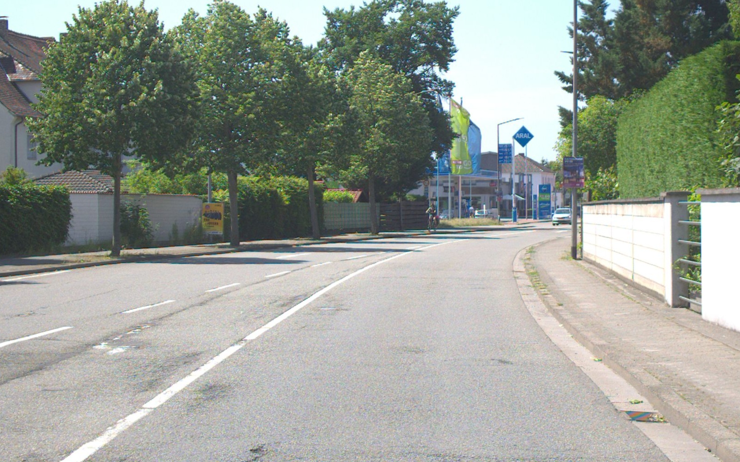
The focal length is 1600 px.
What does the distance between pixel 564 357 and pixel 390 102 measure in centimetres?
6286

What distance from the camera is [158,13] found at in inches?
1735

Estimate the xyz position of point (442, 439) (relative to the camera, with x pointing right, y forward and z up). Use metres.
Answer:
(0.47, 10.40, -1.35)

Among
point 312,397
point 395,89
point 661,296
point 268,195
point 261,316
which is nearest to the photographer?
point 312,397

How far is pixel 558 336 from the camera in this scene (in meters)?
18.8

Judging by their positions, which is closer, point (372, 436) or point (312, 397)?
point (372, 436)

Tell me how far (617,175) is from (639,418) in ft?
111

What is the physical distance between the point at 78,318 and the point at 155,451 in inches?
466

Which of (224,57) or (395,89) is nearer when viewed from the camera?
(224,57)

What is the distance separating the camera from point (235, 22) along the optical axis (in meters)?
55.1

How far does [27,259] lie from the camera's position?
132ft

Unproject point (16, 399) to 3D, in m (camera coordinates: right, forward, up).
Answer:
(-2.76, 12.52, -1.31)

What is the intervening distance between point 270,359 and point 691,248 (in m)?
8.51

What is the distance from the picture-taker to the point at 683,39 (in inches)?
2385

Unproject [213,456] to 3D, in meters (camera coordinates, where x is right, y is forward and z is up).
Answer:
(-0.95, 9.69, -1.36)

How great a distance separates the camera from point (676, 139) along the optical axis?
29.0m

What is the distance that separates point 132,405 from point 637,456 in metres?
4.19

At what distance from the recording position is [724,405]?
11709mm

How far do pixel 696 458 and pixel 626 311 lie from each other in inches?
475

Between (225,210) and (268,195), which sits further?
(268,195)

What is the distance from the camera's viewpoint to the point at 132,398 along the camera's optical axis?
1269cm

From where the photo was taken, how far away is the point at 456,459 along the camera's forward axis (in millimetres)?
9628

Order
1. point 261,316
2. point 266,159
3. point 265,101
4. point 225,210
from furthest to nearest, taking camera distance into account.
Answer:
point 225,210
point 266,159
point 265,101
point 261,316
